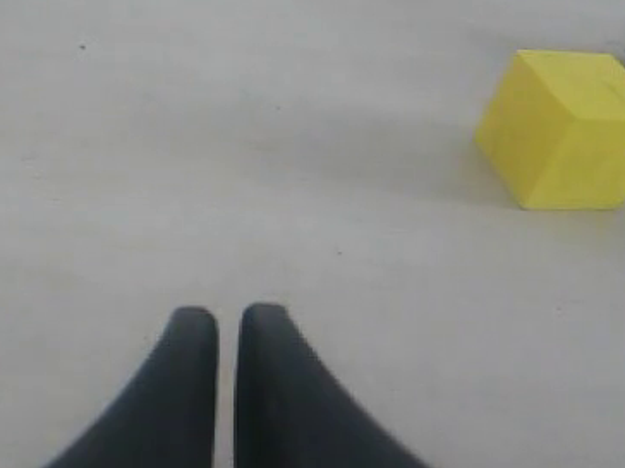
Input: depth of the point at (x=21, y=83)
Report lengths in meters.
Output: 0.422 meters
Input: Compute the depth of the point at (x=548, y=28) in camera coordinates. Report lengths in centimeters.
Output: 63.4 centimeters
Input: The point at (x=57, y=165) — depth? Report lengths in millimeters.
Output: 382 millimeters
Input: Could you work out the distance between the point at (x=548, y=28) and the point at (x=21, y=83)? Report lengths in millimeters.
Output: 393 millimeters
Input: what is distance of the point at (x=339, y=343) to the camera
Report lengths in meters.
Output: 0.348 meters
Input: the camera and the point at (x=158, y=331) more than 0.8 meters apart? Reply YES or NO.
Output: NO
